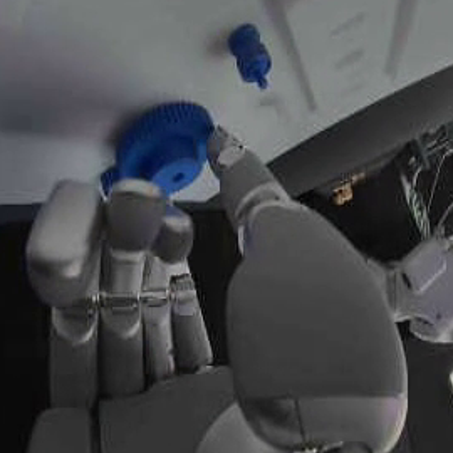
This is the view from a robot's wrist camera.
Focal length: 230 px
**What is the depth value of the gear in meters?**
It's roughly 0.12 m from the lens.

**From the image, estimate how long the small blue peg really is. In meters, please.**
Probably 0.02 m.

**From the camera, how far is the small blue peg in meters?**
Estimated at 0.08 m.

